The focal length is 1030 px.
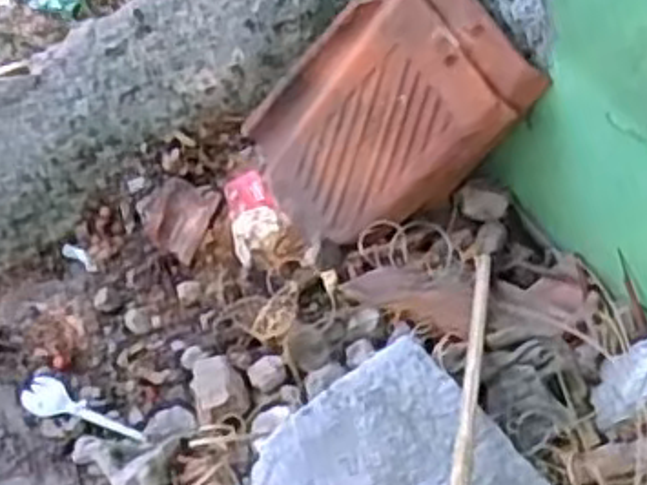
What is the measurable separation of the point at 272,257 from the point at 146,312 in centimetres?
14.6

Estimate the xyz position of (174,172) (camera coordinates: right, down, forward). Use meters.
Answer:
(-0.170, -0.080, 1.185)

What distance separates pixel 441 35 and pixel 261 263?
308 mm

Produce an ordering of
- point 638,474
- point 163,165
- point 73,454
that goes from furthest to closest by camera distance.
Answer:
point 163,165, point 73,454, point 638,474

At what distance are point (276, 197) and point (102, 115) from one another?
224 millimetres

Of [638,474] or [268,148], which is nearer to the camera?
[638,474]

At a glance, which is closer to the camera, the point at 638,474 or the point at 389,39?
the point at 638,474

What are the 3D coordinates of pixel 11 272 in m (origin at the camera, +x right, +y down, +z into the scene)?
(-0.341, 0.033, 1.155)

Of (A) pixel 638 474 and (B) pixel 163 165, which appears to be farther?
(B) pixel 163 165

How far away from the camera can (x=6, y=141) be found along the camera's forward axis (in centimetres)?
118.3

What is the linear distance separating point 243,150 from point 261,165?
35 millimetres

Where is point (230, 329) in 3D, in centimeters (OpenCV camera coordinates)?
(-9.5, 8.9, 107.1)

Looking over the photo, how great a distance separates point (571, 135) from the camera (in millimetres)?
1014

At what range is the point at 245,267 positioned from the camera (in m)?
1.115

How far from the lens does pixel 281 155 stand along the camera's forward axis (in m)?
1.194

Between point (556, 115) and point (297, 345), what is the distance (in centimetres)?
34.8

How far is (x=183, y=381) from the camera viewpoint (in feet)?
3.445

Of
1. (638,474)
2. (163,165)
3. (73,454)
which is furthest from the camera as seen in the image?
(163,165)

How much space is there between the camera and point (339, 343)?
1.067 meters

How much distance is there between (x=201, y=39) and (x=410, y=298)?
1.419 ft

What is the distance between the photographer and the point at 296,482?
2.964 ft

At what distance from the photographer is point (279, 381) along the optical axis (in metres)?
1.039

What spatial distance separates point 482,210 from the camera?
114.9 centimetres
